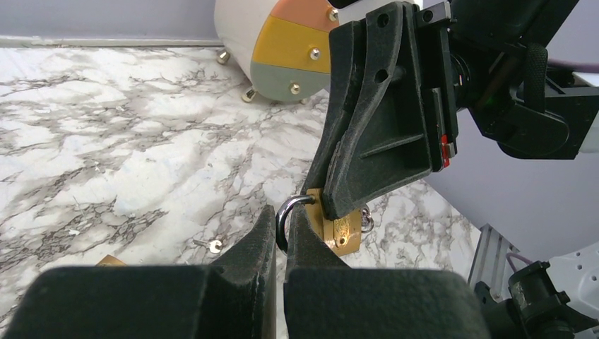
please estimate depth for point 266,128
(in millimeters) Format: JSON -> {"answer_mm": 571}
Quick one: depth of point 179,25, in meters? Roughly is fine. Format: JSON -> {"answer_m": 0.63}
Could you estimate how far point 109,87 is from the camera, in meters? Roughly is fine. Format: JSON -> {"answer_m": 0.45}
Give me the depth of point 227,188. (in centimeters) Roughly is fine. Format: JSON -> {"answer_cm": 43}
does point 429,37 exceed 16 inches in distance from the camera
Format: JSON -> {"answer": false}
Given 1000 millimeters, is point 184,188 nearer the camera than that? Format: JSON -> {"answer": true}
